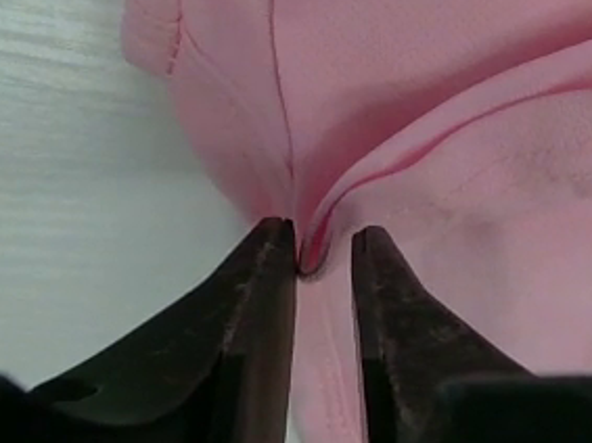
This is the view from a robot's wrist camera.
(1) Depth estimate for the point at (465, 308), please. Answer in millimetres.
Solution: That's 185 millimetres.
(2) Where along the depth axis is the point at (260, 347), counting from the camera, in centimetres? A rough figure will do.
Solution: It's 10 centimetres away.
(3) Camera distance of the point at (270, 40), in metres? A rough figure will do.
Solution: 0.15 metres or so.
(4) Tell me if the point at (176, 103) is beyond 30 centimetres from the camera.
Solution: No.
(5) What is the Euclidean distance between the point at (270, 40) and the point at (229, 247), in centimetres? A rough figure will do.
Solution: Around 5 centimetres, point to point.
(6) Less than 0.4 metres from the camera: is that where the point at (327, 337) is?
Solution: Yes.
